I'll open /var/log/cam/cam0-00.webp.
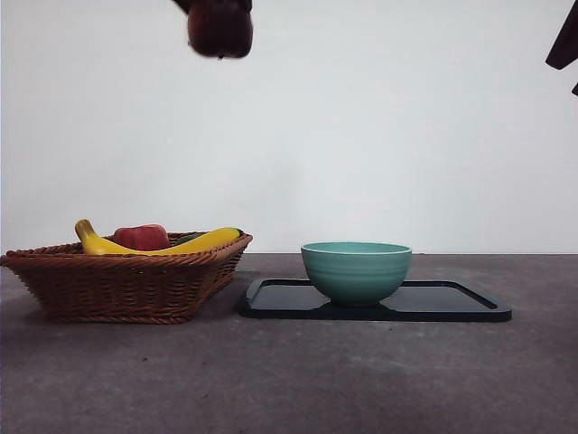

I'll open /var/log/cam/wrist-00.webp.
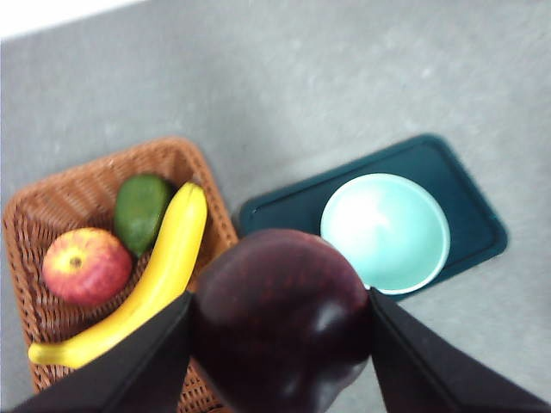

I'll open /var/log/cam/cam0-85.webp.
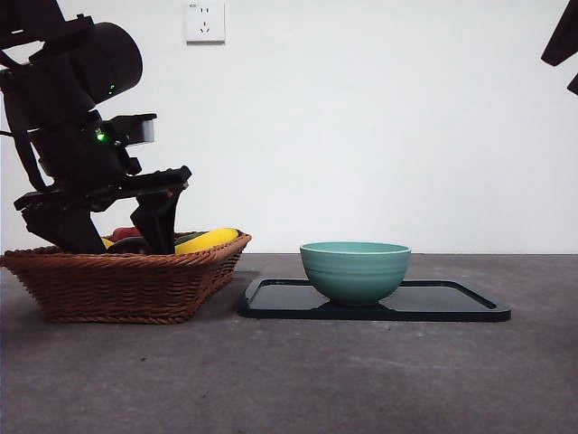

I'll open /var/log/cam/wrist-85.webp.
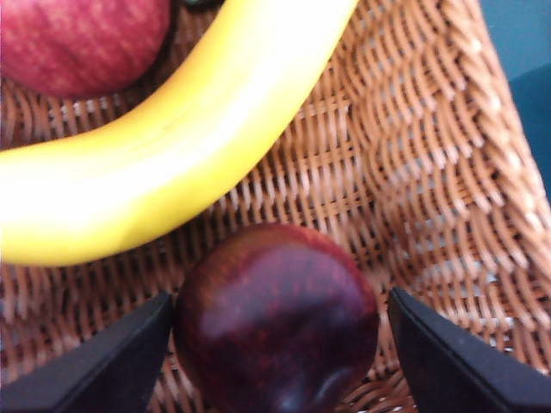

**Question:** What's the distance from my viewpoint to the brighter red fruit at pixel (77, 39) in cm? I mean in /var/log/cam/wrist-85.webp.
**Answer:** Close to 11.4 centimeters.

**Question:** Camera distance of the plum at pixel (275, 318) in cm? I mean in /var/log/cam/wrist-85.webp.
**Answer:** Maybe 10.1 centimeters.

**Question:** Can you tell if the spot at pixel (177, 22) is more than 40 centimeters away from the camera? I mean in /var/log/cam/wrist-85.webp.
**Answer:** No

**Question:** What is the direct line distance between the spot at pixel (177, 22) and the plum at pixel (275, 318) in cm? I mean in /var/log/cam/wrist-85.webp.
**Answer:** Around 12.9 centimeters.

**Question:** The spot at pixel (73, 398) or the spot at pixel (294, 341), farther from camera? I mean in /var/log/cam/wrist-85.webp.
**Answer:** The spot at pixel (294, 341), I'd say.

